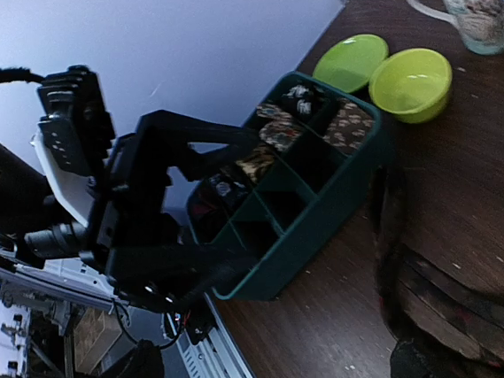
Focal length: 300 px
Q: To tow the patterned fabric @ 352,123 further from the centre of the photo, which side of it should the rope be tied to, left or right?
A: right
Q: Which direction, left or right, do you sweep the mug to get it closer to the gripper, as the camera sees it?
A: left
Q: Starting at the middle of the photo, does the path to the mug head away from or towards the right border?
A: towards
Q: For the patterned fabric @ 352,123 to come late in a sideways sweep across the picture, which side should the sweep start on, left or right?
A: left
